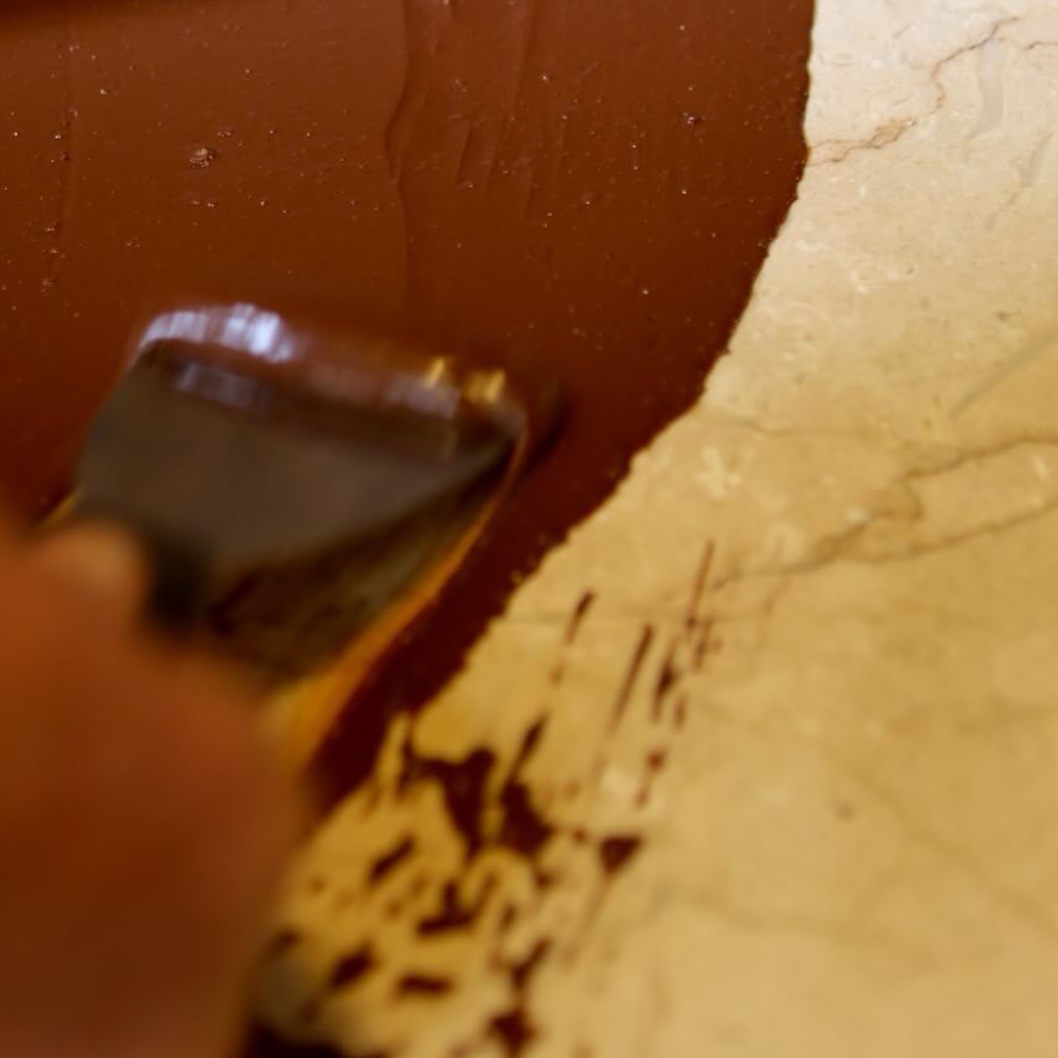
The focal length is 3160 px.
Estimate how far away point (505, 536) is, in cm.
72.1
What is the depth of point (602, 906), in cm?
65.2
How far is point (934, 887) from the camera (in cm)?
65.0
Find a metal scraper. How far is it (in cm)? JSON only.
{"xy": [297, 487], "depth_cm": 69.7}
